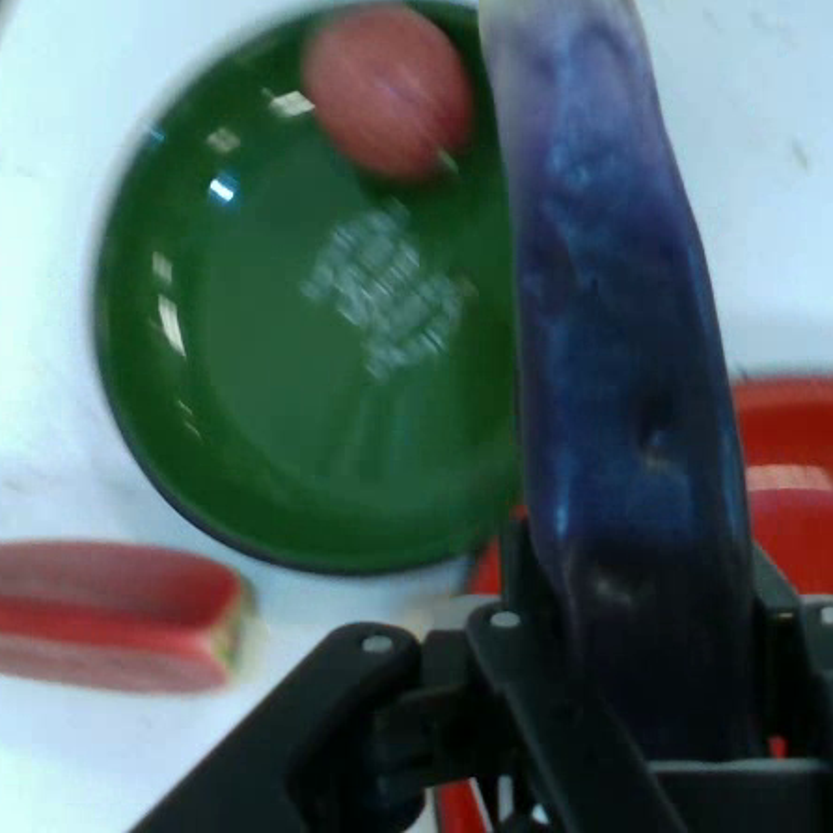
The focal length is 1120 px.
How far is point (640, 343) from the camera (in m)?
0.15
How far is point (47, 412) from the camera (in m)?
0.48
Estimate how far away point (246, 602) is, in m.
0.44
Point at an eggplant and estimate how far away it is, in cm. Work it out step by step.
Position in the image: (619, 368)
Endpoints: (519, 357), (719, 338)
Span in the image = √((719 - 519)² + (357 - 338)²) = 201 px
Physical span ≈ 2.8 cm
Depth = focal length × physical span / span in the image = 1120 × 2.8 / 201 = 15.6 cm
